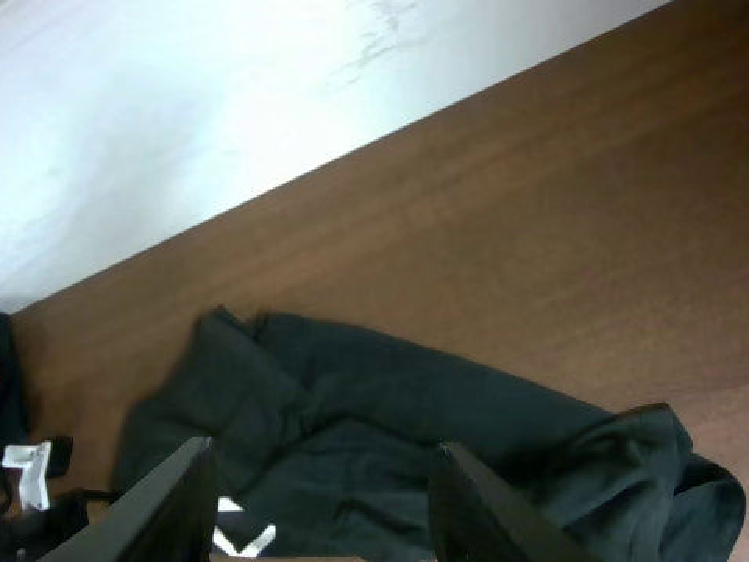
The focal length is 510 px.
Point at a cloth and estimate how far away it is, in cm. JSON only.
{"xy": [328, 403], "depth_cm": 57.4}
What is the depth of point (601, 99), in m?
0.590
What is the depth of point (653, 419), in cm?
45.5
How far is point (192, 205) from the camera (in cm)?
69.7
